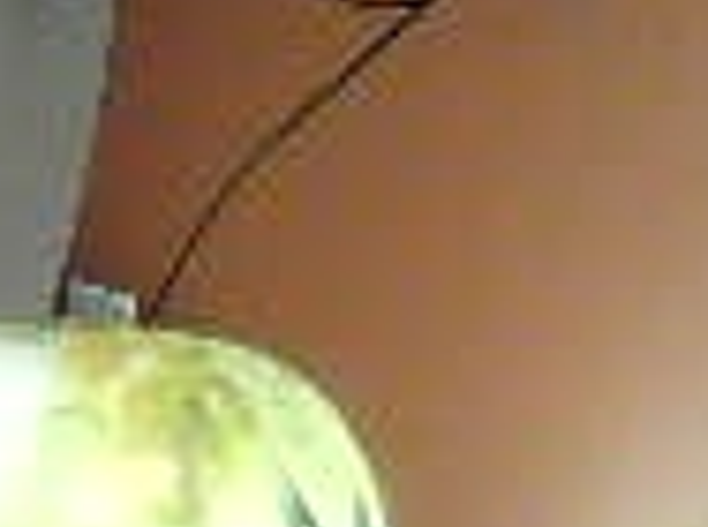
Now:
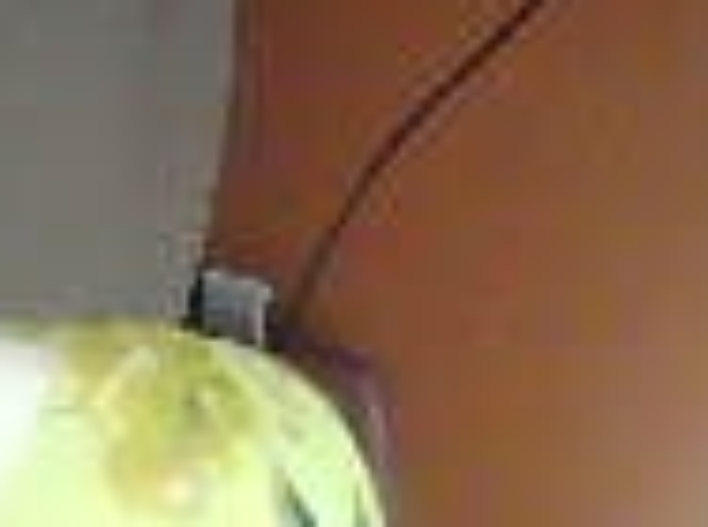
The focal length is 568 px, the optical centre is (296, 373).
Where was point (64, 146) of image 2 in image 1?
out of view
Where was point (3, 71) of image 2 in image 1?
out of view
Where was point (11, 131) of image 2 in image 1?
out of view
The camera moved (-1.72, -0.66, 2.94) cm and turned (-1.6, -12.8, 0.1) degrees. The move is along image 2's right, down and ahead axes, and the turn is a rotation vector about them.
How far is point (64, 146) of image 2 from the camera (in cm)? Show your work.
Match in image 1: out of view, so can't triangulate
Depth by eye: about 33.2 cm
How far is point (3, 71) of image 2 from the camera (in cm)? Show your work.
Match in image 1: out of view, so can't triangulate
Depth by eye: about 25.7 cm
